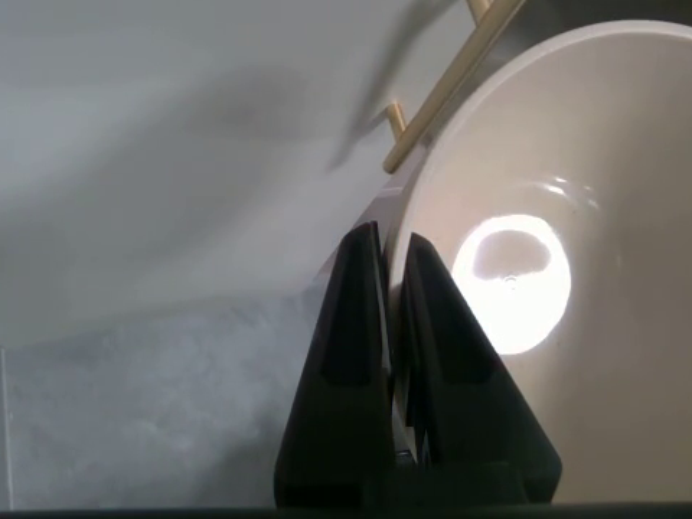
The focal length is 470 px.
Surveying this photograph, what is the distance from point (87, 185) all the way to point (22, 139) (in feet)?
0.175

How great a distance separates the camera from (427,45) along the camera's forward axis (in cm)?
24.6

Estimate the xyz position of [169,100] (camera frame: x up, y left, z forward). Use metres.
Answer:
(0.075, 0.083, 0.224)

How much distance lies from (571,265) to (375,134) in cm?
18.2

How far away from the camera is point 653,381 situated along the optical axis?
0.161m

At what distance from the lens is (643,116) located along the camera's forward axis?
143mm

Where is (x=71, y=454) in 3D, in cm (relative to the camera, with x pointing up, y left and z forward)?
(-27.6, 38.8, 66.1)

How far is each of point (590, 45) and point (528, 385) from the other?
0.369ft

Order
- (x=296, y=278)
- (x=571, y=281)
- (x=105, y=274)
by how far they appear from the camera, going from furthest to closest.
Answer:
1. (x=296, y=278)
2. (x=105, y=274)
3. (x=571, y=281)

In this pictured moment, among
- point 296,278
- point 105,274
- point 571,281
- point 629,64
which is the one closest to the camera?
point 629,64

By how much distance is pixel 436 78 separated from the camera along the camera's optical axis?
0.278 metres

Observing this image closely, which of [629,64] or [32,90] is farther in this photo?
[32,90]

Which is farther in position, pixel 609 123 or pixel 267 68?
pixel 267 68

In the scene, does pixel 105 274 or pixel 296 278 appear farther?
pixel 296 278

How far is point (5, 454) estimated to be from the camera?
25.17 inches

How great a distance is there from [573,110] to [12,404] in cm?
77.9

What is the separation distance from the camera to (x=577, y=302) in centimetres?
17.4

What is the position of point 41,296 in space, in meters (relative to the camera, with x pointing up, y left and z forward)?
(-0.032, 0.265, 0.409)

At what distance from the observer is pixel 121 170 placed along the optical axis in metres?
0.269

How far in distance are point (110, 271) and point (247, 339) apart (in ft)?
1.277

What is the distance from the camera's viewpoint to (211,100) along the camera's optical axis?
0.233m

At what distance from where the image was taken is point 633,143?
152 mm

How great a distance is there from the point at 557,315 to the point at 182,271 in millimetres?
371
